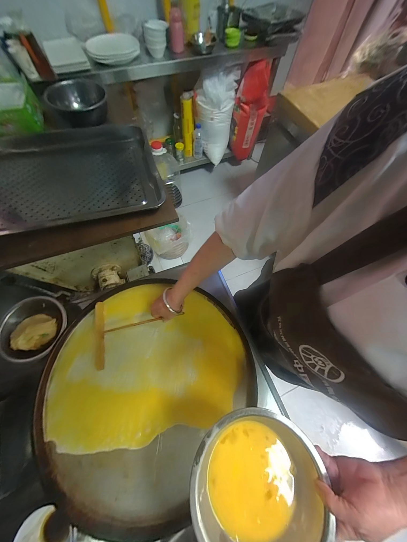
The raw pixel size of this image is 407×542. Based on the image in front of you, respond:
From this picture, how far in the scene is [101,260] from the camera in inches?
28.65

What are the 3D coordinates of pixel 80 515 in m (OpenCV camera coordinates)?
(-0.252, 0.503, 0.360)

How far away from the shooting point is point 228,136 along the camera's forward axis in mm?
1658

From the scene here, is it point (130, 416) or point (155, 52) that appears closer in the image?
point (130, 416)

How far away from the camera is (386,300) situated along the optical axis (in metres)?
0.153

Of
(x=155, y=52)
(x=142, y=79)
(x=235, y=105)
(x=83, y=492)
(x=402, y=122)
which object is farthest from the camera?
(x=235, y=105)

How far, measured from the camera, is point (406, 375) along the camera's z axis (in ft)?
0.546

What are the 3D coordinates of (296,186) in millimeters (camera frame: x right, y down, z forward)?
(100, -92, 189)

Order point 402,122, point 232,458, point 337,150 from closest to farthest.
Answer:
point 402,122, point 337,150, point 232,458

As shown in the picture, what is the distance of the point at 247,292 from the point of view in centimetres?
77.8

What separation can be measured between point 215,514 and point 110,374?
340 millimetres

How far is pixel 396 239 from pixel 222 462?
38.6cm

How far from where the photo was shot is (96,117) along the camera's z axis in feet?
2.116

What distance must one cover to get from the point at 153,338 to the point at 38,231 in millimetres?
518

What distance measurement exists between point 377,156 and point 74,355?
0.660m

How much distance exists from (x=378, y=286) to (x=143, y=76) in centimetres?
148.7

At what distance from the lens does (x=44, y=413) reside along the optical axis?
42.5cm

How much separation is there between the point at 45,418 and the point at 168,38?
1.584 meters

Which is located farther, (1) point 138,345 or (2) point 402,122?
(1) point 138,345

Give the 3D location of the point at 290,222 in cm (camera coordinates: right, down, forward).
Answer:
(11.2, -6.3, 22.5)

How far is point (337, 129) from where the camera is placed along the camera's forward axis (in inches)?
6.20

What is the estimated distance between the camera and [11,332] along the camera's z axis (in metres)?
0.475
